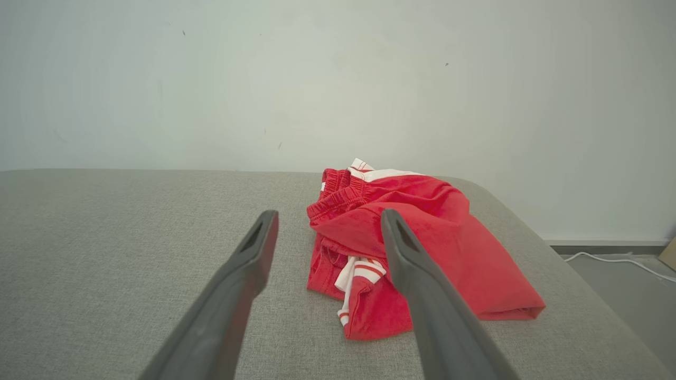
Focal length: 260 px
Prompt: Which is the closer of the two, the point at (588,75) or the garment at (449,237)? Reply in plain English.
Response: The closer one is the garment at (449,237).

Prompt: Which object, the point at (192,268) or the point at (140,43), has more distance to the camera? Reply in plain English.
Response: Looks like the point at (140,43).

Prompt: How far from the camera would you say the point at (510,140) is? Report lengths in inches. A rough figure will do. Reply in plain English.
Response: 25 inches or so.

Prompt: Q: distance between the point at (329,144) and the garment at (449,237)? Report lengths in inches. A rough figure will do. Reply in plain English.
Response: About 18 inches.

